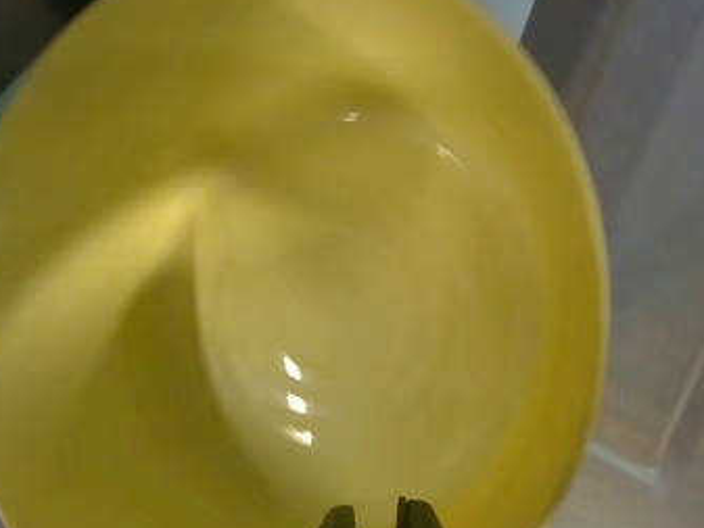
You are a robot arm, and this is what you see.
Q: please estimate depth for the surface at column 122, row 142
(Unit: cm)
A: approximately 14.6 cm
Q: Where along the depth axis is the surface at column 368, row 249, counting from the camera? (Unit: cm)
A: approximately 17.3 cm
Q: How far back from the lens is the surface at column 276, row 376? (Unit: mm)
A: approximately 178 mm
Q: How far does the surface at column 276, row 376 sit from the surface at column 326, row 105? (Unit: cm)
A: approximately 7.0 cm
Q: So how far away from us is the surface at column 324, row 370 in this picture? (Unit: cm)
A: approximately 17.8 cm
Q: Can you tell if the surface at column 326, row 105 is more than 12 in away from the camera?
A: no
